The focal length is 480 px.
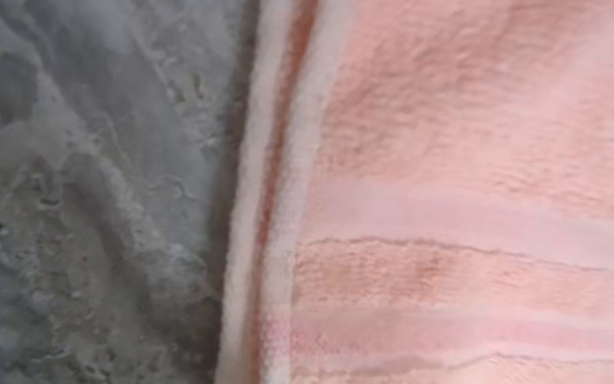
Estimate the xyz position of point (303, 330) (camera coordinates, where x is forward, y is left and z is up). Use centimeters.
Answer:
(11.3, 0.1, -3.2)

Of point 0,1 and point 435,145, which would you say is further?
point 435,145

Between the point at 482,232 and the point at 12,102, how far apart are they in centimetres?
10.0

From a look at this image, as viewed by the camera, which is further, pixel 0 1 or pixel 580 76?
pixel 580 76

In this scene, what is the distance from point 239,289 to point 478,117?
0.062m

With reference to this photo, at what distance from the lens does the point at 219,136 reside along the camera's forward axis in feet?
0.324

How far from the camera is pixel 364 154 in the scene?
10.6 cm

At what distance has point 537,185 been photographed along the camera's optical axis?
0.377ft

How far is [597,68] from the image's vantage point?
0.112 metres

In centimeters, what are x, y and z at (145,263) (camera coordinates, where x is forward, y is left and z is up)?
(9.8, 3.4, -1.4)

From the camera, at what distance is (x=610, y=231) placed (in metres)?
0.130

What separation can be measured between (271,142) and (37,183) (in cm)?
4.5

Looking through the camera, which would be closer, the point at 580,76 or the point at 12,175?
the point at 12,175

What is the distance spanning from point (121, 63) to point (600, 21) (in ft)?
0.325

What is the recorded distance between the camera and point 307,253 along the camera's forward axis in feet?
0.360

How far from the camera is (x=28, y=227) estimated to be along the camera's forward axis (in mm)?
88

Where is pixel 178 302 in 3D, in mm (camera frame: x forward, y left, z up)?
(103, 28, -23)

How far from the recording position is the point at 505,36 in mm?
102

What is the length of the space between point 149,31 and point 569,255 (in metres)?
0.113

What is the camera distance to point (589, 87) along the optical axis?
0.370ft

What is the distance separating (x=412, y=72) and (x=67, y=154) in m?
0.069
